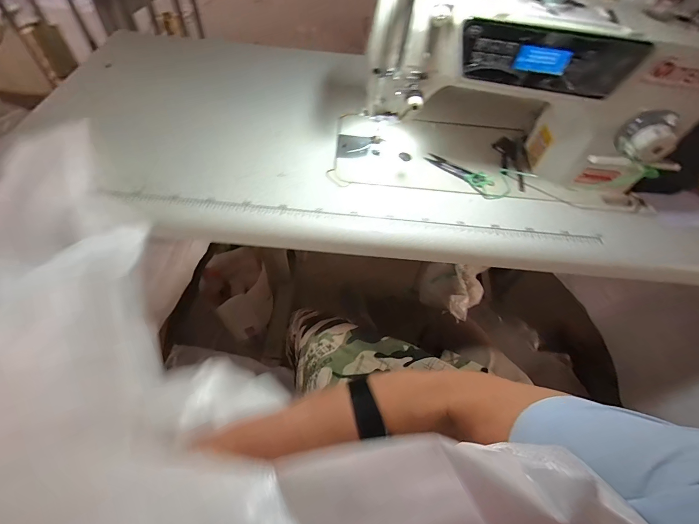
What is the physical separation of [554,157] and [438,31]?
0.803ft

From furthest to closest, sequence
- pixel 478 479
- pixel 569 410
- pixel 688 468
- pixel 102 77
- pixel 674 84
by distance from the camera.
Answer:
pixel 102 77 → pixel 674 84 → pixel 569 410 → pixel 688 468 → pixel 478 479

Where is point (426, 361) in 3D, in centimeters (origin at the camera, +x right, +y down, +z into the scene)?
(12.3, 16.0, 53.6)

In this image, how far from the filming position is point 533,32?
1.156ft

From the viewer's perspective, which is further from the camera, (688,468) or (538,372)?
(538,372)

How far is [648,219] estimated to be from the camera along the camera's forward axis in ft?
1.518

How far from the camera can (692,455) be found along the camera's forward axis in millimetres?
165

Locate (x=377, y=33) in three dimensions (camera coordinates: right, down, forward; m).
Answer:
(0.032, -0.260, 0.381)

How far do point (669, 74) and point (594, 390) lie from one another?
0.930 m

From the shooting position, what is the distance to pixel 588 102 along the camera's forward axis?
403mm

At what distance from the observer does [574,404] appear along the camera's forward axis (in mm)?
233

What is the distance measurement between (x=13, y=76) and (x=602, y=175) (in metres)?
1.887

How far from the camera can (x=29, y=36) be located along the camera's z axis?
147.4 cm

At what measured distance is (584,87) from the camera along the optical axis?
0.406m

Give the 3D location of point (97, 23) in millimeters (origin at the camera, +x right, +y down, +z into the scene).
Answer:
(-1234, -1168, 1643)

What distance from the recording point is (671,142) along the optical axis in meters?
0.385

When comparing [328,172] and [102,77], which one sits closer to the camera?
[328,172]

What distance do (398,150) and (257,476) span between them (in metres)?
0.480

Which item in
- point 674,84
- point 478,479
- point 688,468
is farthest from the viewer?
point 674,84

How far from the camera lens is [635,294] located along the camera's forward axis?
630mm

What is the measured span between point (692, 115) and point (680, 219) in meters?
0.161

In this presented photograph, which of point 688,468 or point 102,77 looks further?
point 102,77

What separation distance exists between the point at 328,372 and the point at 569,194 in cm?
43.1
